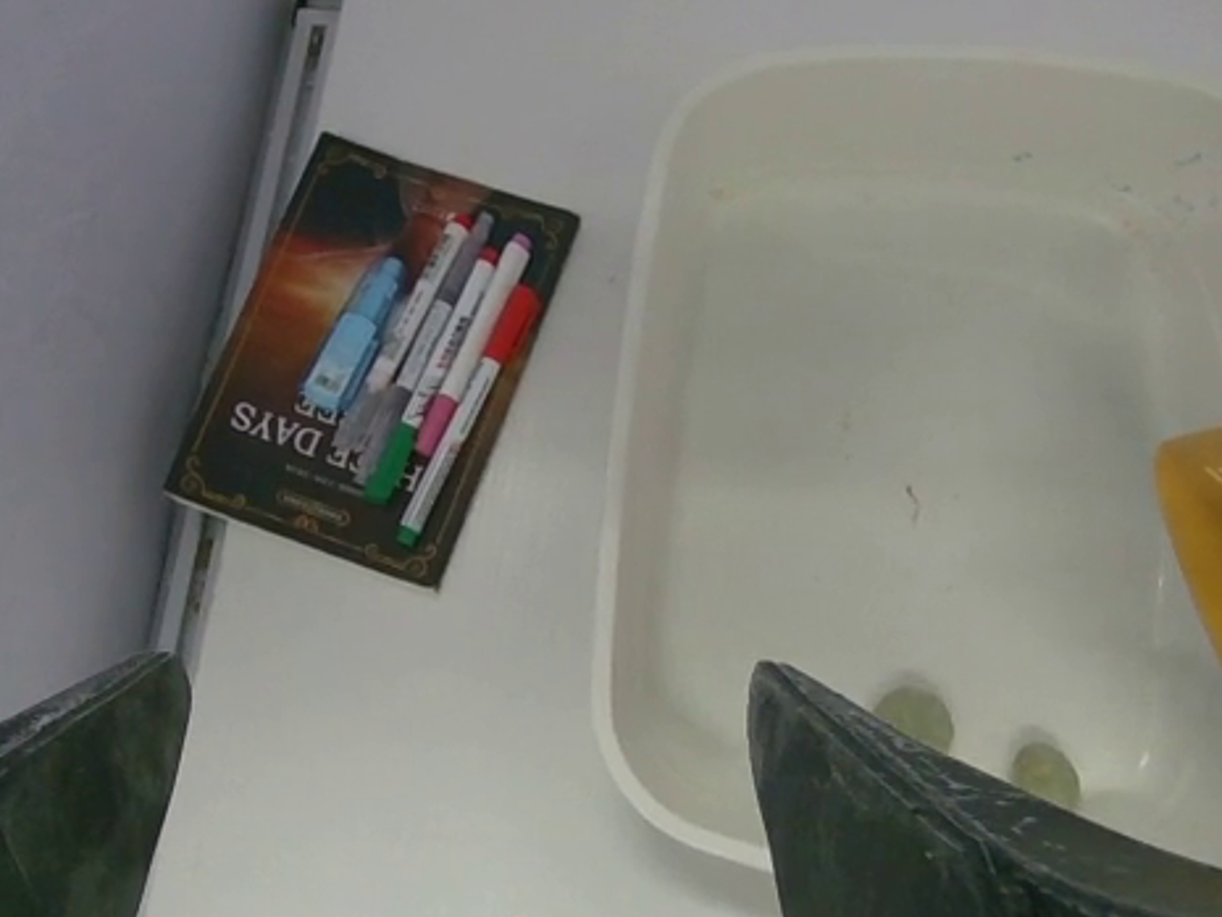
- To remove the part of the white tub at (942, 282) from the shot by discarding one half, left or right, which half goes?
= right
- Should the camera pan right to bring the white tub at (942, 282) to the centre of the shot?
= yes
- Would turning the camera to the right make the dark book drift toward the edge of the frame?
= yes
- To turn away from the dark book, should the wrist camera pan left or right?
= right
